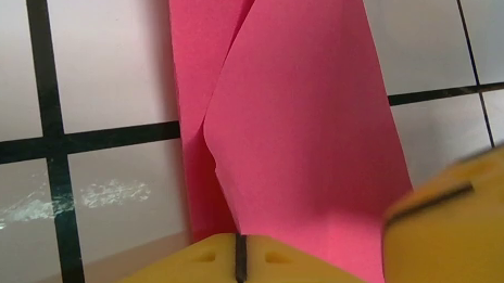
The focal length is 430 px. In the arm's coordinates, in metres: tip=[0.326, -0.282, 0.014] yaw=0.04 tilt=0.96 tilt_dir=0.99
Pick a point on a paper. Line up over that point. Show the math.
Paper: at (286, 114)
Spot straight below the gripper: (219, 255)
Gap right in the picture ≈ 0.019 m
Gap up in the picture ≈ 0.035 m
Picture right, in the arm's axes = (cos(yaw), sin(yaw)) = (cos(0.04), sin(0.04)) = (0.999, 0.040)
Picture up, in the arm's axes = (-sin(yaw), cos(yaw)) = (-0.040, 0.999)
Move = gap right × picture right + gap up × picture up = 0.019 × (0.999, 0.040) + 0.035 × (-0.040, 0.999) = (0.018, 0.036) m
Target = tip + move = (0.326, -0.282) + (0.018, 0.036) = (0.344, -0.246) m
Length of the move = √(0.018² + 0.036²) = 0.040 m
Lined up before the move (within 0.02 m)? 0.040 ≥ 0.02, so no
